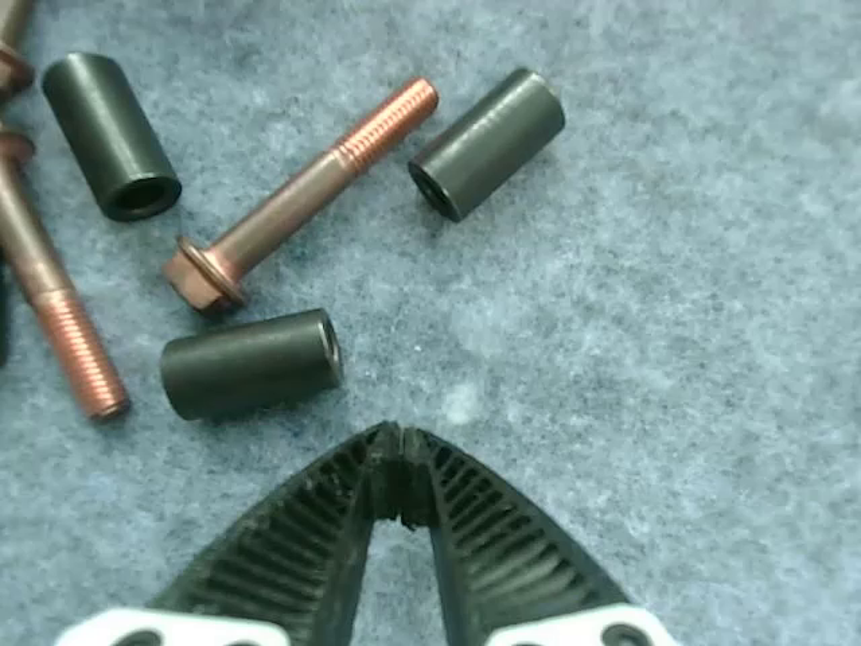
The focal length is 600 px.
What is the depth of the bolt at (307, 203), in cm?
13.5
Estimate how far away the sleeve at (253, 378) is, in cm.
12.4
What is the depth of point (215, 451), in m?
0.14
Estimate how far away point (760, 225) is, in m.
0.14
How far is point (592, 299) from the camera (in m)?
0.14
